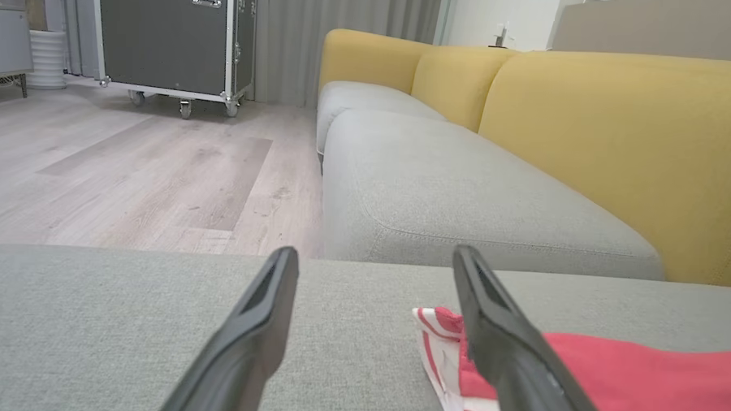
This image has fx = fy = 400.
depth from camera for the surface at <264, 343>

76mm.

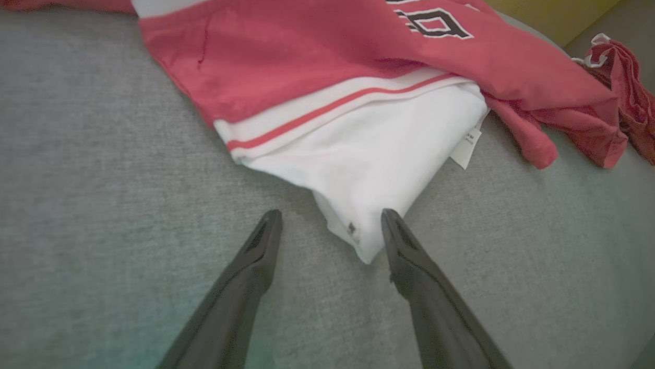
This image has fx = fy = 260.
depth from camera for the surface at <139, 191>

88mm.

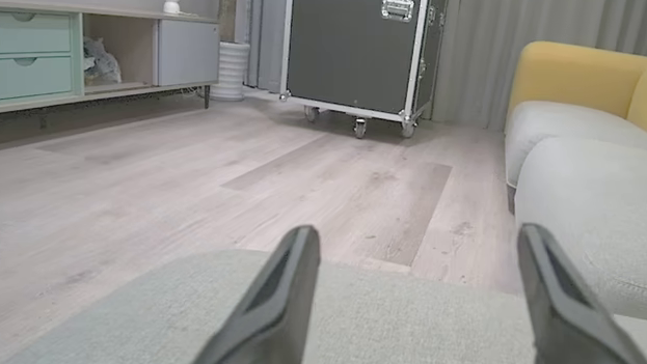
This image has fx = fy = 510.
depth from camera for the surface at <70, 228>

1382mm.

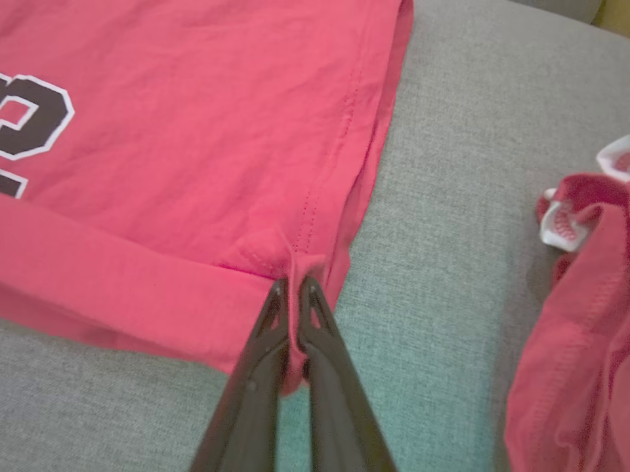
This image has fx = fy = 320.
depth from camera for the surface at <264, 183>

151mm.

